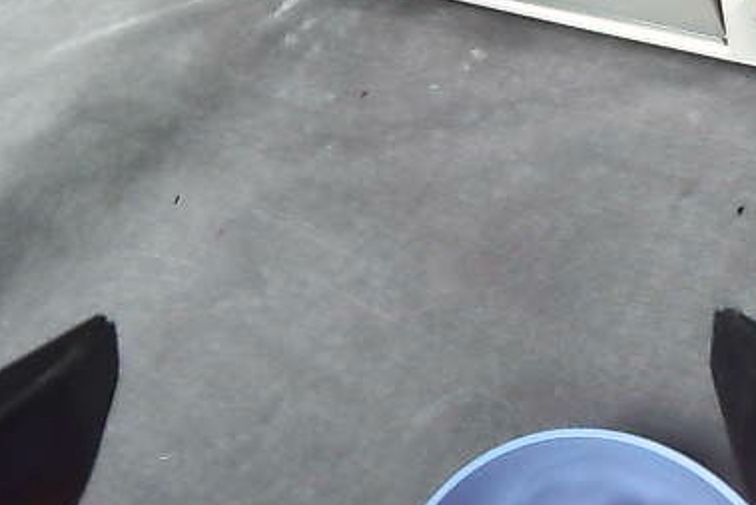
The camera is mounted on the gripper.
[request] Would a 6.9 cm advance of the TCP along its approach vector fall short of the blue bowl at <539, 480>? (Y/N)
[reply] Y
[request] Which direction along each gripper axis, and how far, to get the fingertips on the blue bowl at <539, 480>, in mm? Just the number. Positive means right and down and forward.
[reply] (45, 161, 150)
